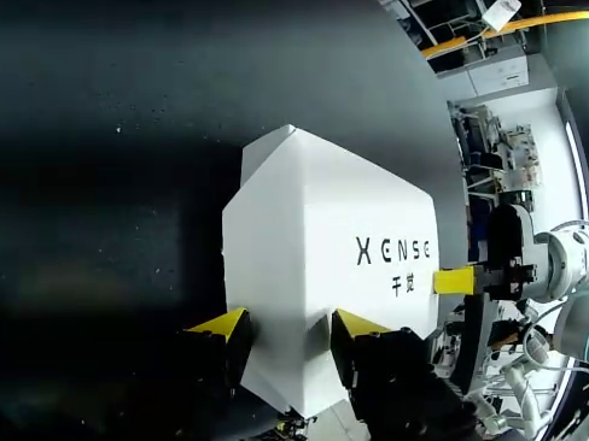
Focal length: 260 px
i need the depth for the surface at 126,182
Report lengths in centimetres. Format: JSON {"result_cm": 9.8}
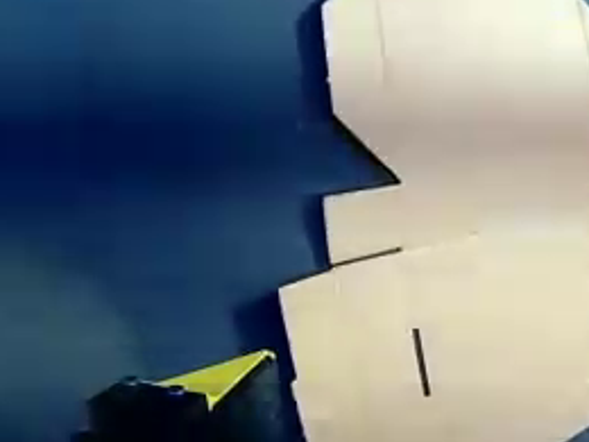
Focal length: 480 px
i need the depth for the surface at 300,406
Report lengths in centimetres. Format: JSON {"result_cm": 24.6}
